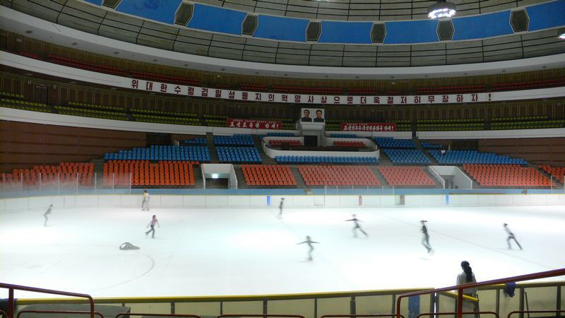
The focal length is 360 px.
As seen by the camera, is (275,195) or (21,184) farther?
(275,195)

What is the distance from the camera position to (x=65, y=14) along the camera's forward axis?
78.4 feet

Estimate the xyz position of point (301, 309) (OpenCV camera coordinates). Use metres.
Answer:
(0.25, 1.92, 4.57)

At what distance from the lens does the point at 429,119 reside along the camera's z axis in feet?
123

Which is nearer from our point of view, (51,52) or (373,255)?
(373,255)

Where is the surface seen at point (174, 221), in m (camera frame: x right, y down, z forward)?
(-4.97, 2.89, 16.52)

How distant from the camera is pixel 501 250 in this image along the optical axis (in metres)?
11.4

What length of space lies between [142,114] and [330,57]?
17.9m

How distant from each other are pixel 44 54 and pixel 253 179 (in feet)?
57.2

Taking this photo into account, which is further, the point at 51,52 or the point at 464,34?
the point at 464,34

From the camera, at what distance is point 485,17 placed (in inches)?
1157

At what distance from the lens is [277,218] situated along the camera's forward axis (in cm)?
1802

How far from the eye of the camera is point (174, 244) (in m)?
11.6

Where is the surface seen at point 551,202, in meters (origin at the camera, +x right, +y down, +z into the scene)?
(19.08, 3.08, 25.39)

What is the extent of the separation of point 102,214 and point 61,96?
1370 centimetres

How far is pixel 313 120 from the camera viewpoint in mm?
35281

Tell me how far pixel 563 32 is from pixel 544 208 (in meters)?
11.9

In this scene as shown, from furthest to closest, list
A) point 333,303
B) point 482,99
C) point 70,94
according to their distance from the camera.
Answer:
point 482,99
point 70,94
point 333,303

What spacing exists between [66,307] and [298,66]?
102 ft

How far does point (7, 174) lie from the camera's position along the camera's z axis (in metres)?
19.1

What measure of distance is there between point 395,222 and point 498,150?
76.6ft

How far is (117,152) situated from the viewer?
2819cm

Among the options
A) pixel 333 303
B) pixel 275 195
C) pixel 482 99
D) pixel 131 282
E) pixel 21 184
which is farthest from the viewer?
pixel 482 99
